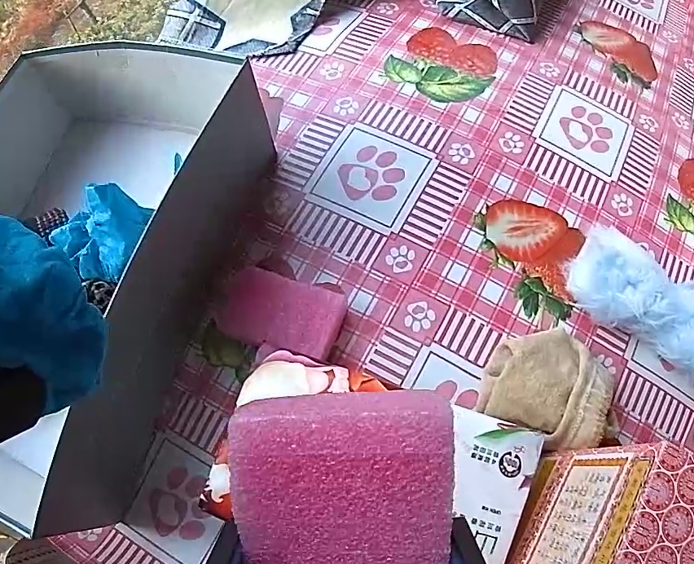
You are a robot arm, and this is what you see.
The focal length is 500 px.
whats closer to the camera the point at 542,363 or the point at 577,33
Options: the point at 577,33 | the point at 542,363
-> the point at 542,363
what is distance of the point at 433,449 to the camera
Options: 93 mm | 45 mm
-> 93 mm
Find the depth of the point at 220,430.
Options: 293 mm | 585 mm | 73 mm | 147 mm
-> 293 mm
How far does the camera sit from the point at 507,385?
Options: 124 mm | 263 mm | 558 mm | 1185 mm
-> 263 mm
